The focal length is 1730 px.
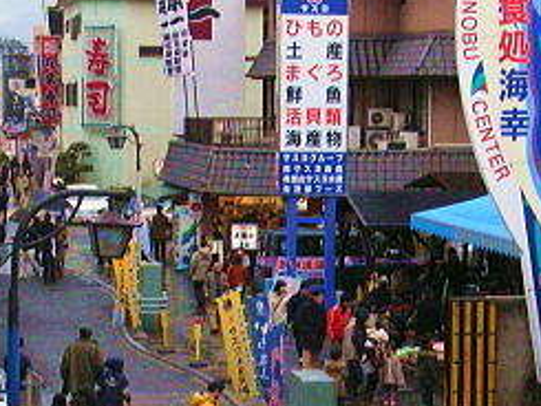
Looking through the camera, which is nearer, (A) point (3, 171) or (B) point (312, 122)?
(B) point (312, 122)

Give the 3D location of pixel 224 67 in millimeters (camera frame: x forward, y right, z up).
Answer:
(50119, -1335, 3913)

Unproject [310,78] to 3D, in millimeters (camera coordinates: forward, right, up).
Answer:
(31112, 714, 2234)

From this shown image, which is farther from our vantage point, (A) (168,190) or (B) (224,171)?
(A) (168,190)

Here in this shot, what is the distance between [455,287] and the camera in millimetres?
34990

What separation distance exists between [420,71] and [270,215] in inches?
251

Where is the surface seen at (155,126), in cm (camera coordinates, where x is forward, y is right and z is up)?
(7082, -468, 310)

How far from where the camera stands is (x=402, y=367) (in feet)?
100

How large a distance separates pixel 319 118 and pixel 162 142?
40.4 meters

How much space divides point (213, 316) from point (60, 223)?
20.5 m

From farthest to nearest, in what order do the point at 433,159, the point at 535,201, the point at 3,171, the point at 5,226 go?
the point at 3,171 > the point at 5,226 > the point at 433,159 > the point at 535,201

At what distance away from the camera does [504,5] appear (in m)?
26.3

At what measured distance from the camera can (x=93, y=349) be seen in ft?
80.0

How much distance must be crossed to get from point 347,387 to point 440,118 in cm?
1753

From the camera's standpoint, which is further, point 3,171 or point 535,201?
point 3,171

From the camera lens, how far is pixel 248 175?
44.6 m

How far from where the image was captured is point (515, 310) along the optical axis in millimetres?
26128

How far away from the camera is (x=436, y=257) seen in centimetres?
4029

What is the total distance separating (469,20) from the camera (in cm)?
2649

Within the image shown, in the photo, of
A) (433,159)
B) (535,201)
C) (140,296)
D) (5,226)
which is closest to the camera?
(535,201)

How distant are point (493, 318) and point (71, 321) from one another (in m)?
15.1

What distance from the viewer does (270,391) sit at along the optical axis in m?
24.5

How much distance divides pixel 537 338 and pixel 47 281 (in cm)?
2239
